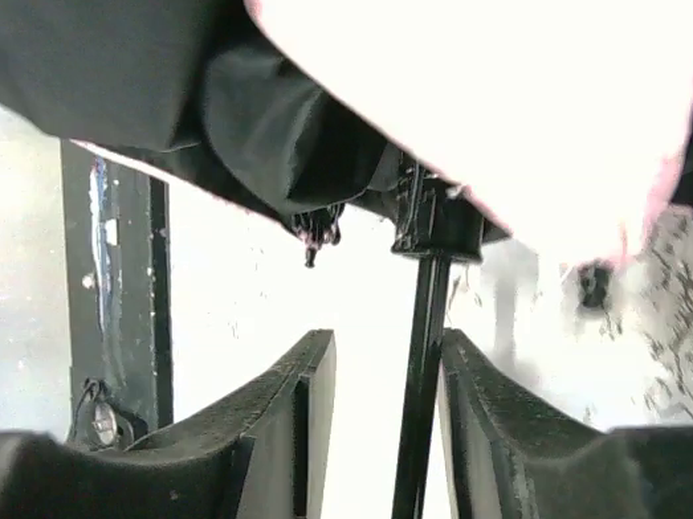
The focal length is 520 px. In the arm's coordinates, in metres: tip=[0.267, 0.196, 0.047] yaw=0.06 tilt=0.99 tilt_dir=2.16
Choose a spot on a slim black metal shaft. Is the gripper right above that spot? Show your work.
Slim black metal shaft: pixel (423, 350)
Where the gripper would land: (455, 323)
Error right in the picture ≈ 0.021 m (as if seen from straight overhead; perspective puts the point's pixel left of the landing spot)
Error up in the picture ≈ 0.002 m
Picture right, in the arm's axes = (cos(yaw), sin(yaw)) = (cos(0.06), sin(0.06)) = (0.998, 0.060)
Picture up, in the arm's axes = (-sin(yaw), cos(yaw)) = (-0.060, 0.998)
Move = error right · picture right + error up · picture up = 0.021 · (0.998, 0.060) + 0.002 · (-0.060, 0.998) = (0.021, 0.003) m
Goal = tip + move = (0.267, 0.196) + (0.021, 0.003) = (0.288, 0.199) m
Length of the move = √(0.021² + 0.003²) = 0.021 m
Lined up (within 0.02 m)? 0.021 ≥ 0.02, so no
